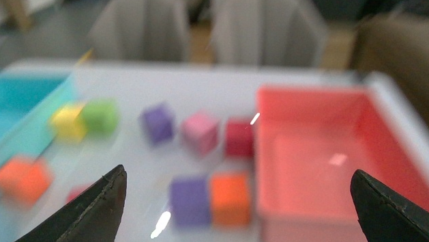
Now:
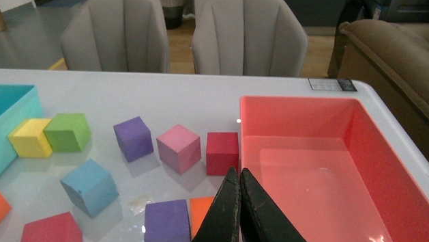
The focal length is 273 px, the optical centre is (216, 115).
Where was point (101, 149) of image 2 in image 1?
[128, 133]
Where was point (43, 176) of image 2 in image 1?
[78, 155]
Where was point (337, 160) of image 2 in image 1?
[348, 148]
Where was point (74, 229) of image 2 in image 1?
hidden
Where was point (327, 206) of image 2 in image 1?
[336, 189]
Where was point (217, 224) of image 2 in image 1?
on the gripper
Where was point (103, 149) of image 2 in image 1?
[130, 133]
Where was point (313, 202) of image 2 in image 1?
[323, 185]
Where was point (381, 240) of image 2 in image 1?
hidden
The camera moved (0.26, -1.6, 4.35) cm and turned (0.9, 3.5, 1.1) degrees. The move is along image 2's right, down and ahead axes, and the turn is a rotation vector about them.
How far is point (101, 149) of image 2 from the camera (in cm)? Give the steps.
Match in image 1: (128, 133)
Lens distortion: small
Corrected for the turn = (128, 133) rotated by (-0.9, -3.5, -1.1) degrees = (109, 140)
Shift in y = 140 - 149 = -9 px, too small to triangulate
Depth: about 58.6 cm
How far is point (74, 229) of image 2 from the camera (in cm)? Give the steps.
Match in image 1: hidden, so can't triangulate
Depth: about 39.5 cm
